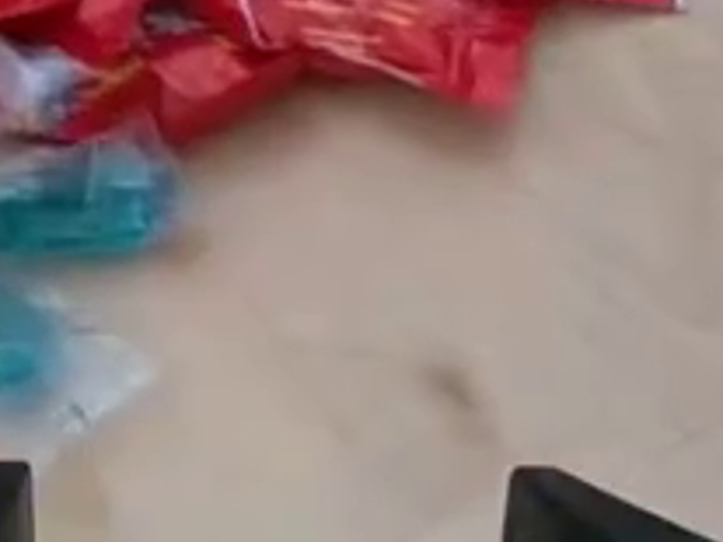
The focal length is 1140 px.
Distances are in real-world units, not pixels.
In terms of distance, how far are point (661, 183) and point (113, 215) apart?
0.119 meters

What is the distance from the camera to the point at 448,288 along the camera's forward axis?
0.248 metres

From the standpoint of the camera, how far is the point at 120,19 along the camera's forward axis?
26.3cm

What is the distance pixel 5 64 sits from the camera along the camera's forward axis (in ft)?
0.826

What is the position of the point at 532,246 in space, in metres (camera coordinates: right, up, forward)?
(0.035, 0.005, 0.251)

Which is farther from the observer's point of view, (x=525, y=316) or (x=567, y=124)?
(x=567, y=124)

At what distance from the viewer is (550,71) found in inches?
10.64

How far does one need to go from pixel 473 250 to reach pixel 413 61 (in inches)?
1.77

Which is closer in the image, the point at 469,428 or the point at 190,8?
the point at 469,428

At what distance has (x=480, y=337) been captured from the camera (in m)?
0.242

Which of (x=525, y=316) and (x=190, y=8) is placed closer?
(x=525, y=316)

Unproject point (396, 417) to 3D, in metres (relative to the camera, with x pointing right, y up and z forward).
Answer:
(0.006, -0.030, 0.236)

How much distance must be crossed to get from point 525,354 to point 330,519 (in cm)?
5.2

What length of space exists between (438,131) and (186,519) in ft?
0.343

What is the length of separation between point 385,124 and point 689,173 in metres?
0.066

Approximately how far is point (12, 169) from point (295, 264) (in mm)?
67

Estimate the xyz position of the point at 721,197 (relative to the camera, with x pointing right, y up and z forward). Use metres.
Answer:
(0.073, 0.015, 0.252)

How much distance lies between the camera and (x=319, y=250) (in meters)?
0.255

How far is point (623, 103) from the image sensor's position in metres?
0.265

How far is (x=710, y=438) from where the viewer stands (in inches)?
9.02

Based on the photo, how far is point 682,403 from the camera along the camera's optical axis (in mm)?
232
